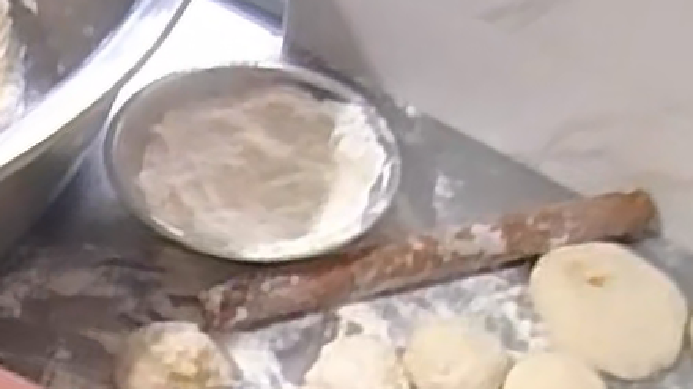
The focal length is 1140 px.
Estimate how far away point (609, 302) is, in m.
0.673
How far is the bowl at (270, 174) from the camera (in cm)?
71.4
